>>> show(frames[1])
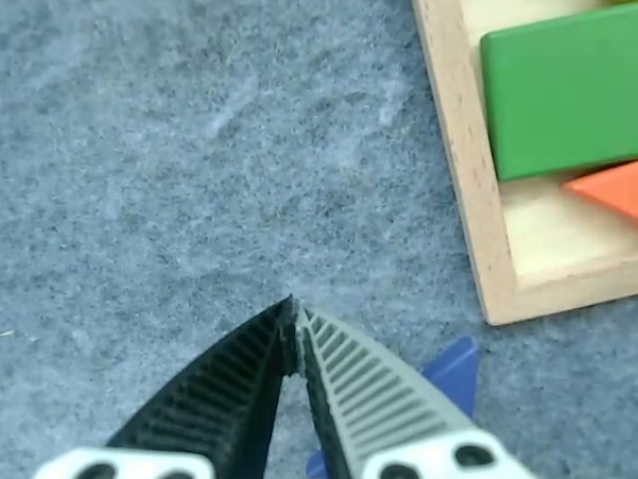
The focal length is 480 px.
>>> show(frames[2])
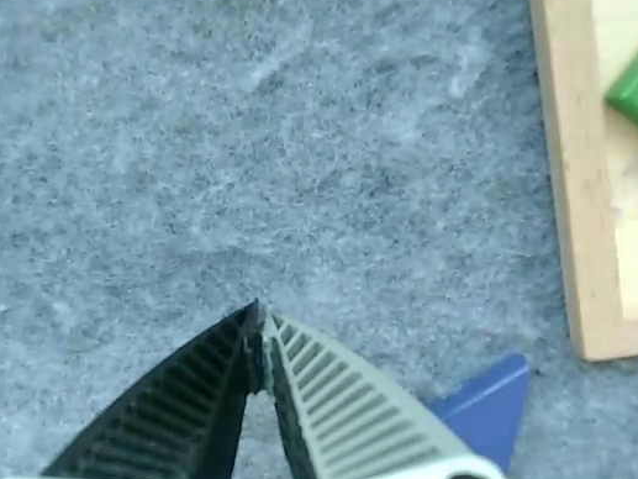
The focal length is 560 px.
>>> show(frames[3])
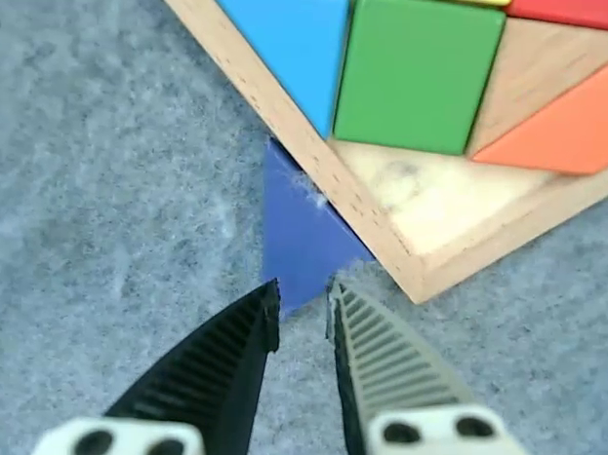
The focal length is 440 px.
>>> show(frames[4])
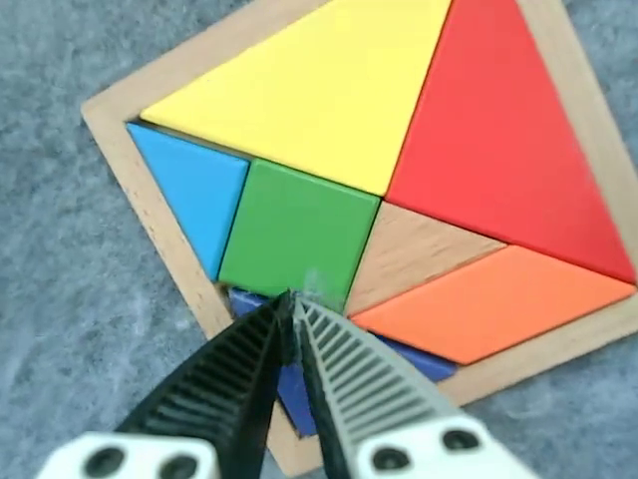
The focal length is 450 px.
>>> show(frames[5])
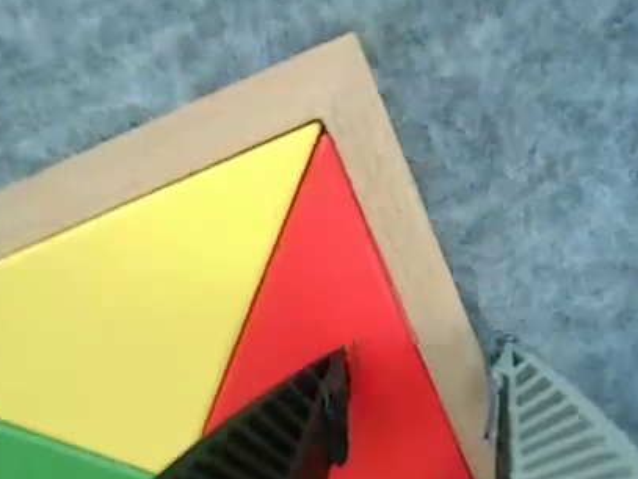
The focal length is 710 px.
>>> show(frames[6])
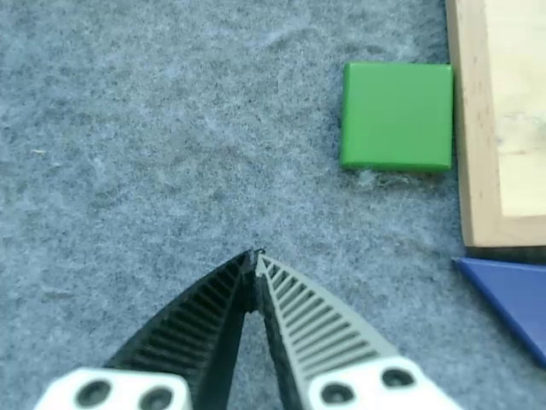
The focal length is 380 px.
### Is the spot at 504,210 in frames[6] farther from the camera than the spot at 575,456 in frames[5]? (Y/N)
Y.

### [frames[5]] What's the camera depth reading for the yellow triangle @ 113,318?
~12.7 cm.

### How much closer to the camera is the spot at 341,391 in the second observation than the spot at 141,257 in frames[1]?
4.5 cm.

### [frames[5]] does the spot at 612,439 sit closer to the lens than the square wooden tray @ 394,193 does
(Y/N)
Y.

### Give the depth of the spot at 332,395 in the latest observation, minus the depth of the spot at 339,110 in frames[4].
-4.5 cm.

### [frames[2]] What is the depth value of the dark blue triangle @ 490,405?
~13.5 cm.

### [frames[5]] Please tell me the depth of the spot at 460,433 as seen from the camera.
~12.8 cm.

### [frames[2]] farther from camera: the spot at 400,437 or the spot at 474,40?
The spot at 474,40.

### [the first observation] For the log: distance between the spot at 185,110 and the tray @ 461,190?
~7.7 cm.

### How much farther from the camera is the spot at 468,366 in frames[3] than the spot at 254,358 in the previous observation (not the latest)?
4.0 cm.

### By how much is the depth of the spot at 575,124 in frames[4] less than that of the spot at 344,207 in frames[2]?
2.1 cm.

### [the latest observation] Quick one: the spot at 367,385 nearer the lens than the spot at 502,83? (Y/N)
Y.

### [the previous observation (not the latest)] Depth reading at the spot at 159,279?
~12.5 cm.

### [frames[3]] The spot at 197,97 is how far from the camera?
~12.3 cm.

